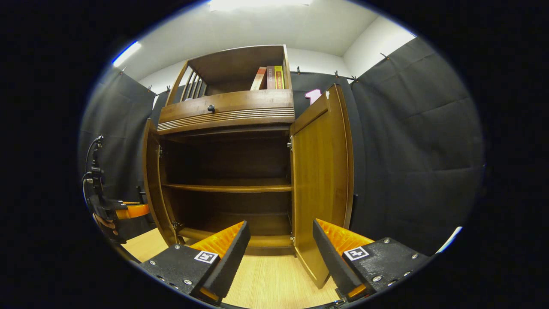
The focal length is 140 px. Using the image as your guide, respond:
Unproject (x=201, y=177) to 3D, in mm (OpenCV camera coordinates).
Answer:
(-521, 159, 860)

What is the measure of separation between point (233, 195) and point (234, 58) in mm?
1072

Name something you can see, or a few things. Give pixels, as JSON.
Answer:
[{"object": "desk", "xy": [266, 283]}]

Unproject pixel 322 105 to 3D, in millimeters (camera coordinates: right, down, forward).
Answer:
(85, -109, 228)

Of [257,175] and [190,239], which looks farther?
[257,175]

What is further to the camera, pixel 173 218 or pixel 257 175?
pixel 257 175

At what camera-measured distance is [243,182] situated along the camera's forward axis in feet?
2.112

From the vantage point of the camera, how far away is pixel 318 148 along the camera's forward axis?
268 mm

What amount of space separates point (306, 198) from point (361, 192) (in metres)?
0.933

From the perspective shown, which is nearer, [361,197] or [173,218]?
[173,218]

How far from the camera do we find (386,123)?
0.781 meters

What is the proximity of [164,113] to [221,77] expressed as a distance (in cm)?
64.8

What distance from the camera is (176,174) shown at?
594 mm

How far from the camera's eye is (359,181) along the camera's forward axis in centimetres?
100.0

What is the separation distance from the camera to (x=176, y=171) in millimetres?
606

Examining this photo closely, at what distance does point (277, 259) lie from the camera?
1.607 ft

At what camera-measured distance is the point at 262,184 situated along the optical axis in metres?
0.586

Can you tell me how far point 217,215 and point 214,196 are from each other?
158 millimetres
